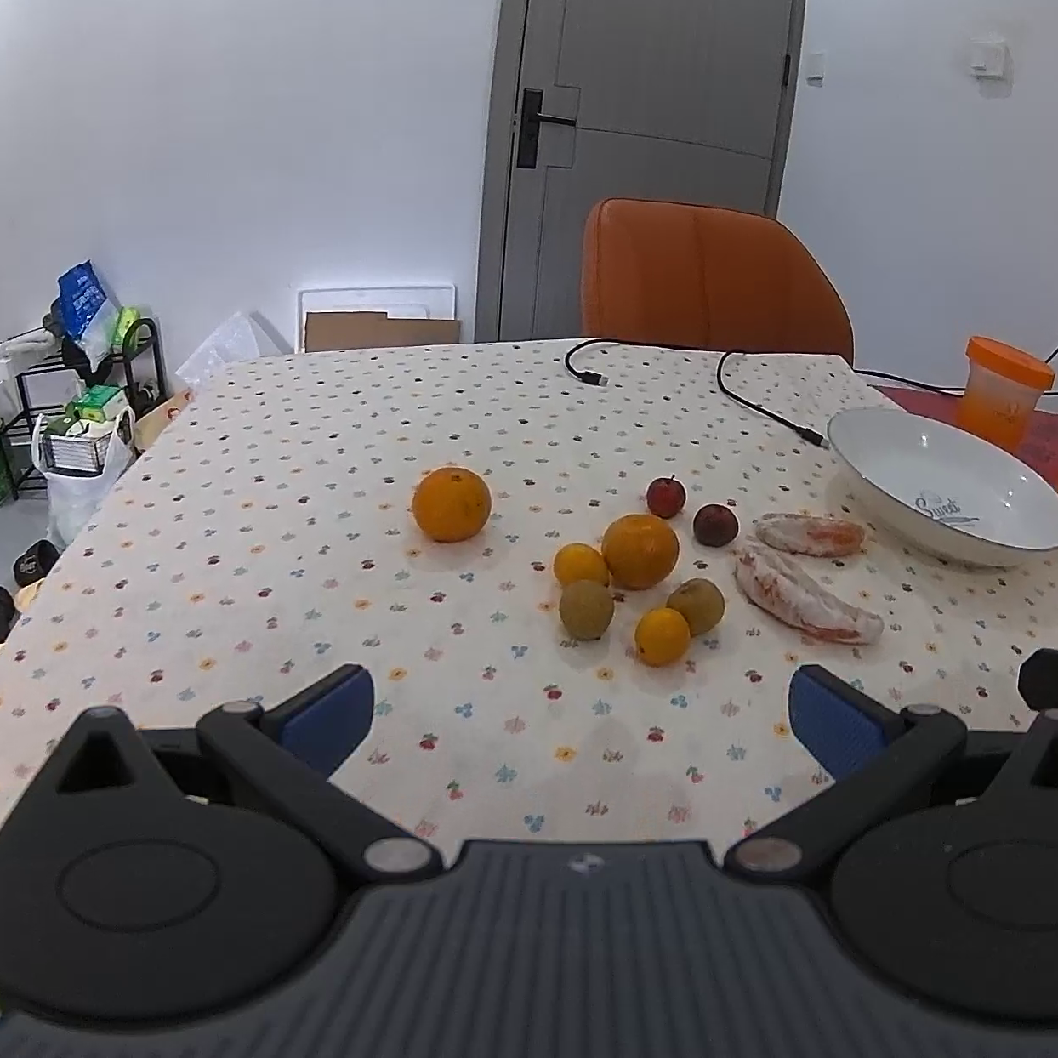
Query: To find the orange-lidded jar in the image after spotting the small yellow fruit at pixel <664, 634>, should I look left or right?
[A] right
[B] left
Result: [A] right
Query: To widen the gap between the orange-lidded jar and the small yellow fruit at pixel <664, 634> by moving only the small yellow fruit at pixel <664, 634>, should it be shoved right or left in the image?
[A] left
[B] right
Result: [A] left
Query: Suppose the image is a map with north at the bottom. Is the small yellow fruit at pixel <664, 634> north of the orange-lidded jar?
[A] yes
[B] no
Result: [A] yes
